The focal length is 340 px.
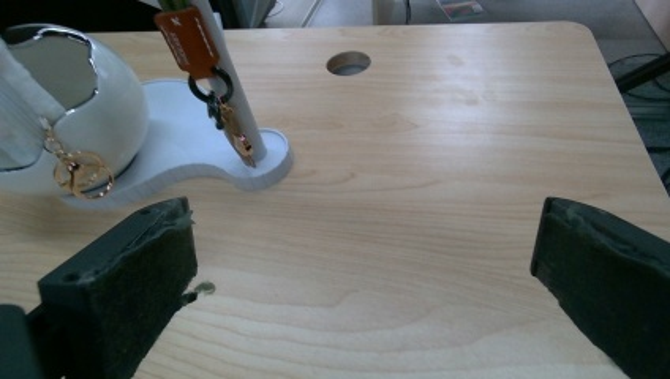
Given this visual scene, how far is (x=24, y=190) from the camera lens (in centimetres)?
24.2

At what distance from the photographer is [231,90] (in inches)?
8.52

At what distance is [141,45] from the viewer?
1.573 feet

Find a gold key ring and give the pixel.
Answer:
(79, 174)

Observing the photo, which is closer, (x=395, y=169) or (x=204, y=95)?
(x=204, y=95)

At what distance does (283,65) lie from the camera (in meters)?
0.398

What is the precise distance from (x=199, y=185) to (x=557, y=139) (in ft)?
0.973

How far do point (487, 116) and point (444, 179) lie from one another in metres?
0.085

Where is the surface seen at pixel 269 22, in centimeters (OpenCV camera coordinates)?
(-36.0, -92.8, 190.8)

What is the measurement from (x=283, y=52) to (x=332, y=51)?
0.061m

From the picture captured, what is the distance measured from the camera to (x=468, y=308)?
20.2 centimetres

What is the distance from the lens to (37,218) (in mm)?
293

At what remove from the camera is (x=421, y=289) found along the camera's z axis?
0.696 ft

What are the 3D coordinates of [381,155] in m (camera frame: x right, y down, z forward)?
(0.040, -0.028, 0.287)

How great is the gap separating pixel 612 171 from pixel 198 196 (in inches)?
12.51

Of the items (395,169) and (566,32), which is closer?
(395,169)

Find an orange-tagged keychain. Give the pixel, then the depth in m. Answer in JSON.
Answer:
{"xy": [187, 40], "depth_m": 0.188}

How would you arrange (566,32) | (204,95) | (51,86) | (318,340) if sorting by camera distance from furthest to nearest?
(566,32) → (51,86) → (204,95) → (318,340)

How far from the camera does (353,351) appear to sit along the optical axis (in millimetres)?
195
